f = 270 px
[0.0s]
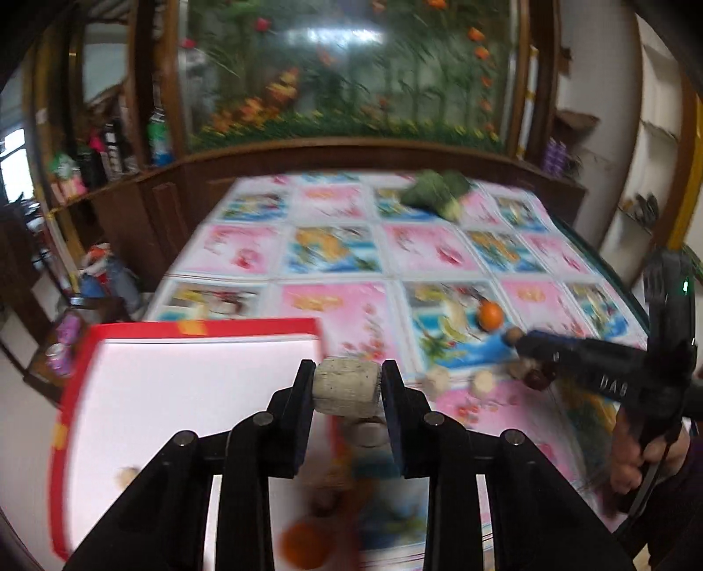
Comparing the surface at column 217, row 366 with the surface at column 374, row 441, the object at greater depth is the surface at column 217, row 366.
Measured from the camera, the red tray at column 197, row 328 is 22.8 centimetres away.
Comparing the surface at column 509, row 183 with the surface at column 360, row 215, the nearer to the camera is the surface at column 360, row 215.
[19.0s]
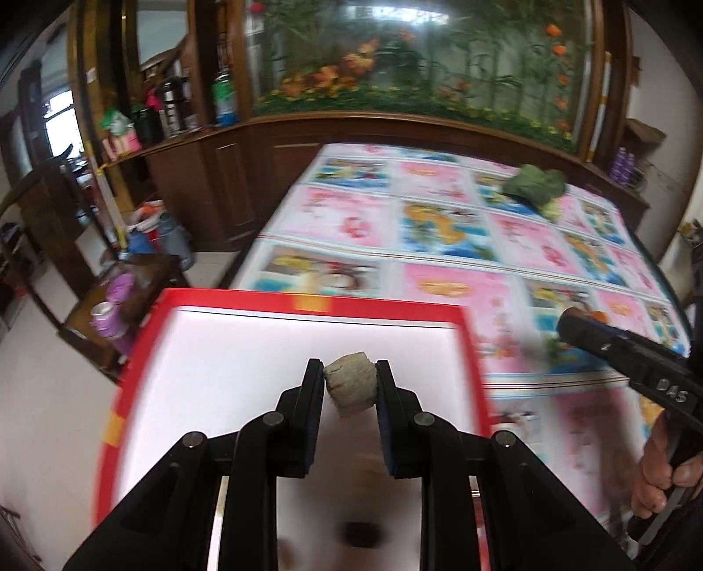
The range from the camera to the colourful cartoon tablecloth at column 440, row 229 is 33.5 centimetres.
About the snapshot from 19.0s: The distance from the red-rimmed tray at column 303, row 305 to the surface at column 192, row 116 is 150.9 centimetres.
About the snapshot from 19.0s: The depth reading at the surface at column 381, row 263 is 28.8 centimetres.
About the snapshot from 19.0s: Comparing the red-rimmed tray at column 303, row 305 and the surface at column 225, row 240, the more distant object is the surface at column 225, row 240.
